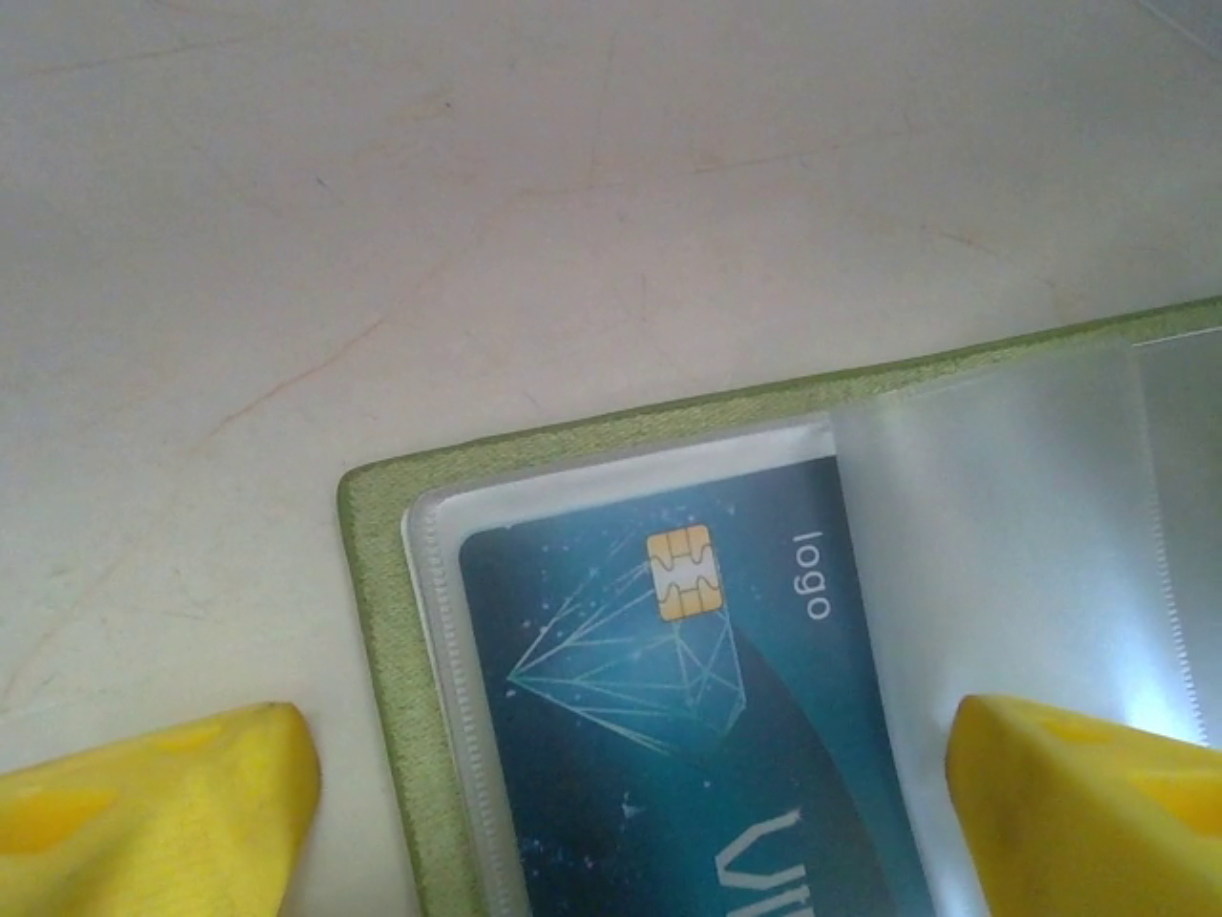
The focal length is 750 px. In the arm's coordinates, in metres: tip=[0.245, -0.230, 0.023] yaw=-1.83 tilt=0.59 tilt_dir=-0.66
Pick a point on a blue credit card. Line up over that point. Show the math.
Blue credit card: at (673, 640)
Going straight down, the gripper lands at: (624, 737)
Offset right in the image ≈ 0.006 m
Offset up in the image ≈ 0.012 m
Image right, in the arm's axes = (cos(yaw), sin(yaw)) = (cos(-1.83), sin(-1.83)) = (-0.256, -0.967)
Image up, in the arm's axes = (-sin(yaw), cos(yaw)) = (0.967, -0.256)
Move = offset right × image right + offset up × image up = 0.006 × (-0.256, -0.967) + 0.012 × (0.967, -0.256) = (0.010, -0.009) m
New position = tip + move = (0.245, -0.230) + (0.010, -0.009) = (0.255, -0.239) m
Distance to move = √(0.010² + (-0.009)²) = 0.013 m
Lined up already (within 0.02 m)? 0.013 < 0.02, so yes
